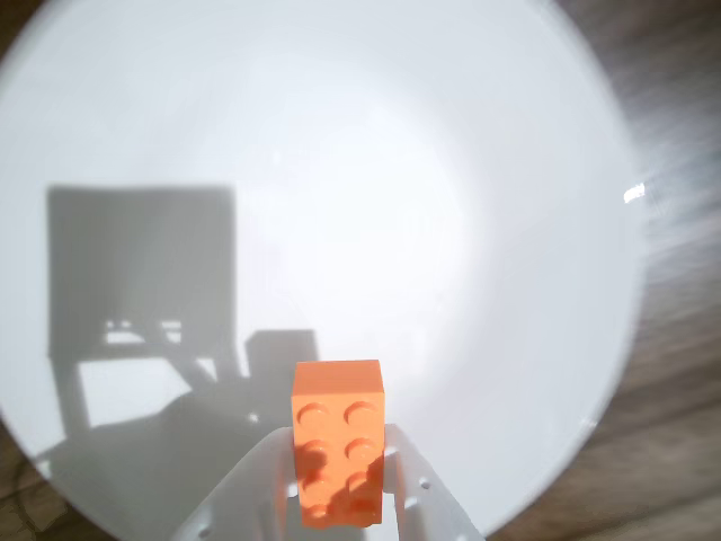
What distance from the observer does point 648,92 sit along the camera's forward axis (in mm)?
120

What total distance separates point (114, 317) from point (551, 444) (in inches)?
5.33

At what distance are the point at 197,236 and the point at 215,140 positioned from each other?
1.31 inches

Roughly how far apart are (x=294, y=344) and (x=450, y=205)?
6.7 cm

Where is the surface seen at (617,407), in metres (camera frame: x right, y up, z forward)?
(0.092, -0.036, 0.125)

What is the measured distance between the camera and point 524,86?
0.11 metres

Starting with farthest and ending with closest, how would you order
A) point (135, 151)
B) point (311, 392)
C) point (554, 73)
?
point (135, 151), point (554, 73), point (311, 392)

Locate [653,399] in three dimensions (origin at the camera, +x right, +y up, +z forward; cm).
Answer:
(10.3, -3.3, 12.3)

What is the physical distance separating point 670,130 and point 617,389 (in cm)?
8.2

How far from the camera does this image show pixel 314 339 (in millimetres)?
129

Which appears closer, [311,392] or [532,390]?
[311,392]

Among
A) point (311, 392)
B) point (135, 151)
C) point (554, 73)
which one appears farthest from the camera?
point (135, 151)

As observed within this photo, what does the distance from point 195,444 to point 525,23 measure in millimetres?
157

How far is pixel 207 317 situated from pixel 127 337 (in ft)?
0.08

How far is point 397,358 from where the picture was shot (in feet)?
0.41

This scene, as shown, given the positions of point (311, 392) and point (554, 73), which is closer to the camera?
point (311, 392)

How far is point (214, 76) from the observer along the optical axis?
13.2cm

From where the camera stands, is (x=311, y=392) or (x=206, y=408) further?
(x=206, y=408)

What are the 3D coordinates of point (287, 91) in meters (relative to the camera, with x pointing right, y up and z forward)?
(-0.014, 0.068, 0.130)

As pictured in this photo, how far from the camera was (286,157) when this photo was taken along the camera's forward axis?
0.430ft

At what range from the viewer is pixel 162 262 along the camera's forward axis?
13.3 cm

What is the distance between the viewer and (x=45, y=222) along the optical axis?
12.6 centimetres

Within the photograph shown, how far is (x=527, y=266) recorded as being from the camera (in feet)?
0.38
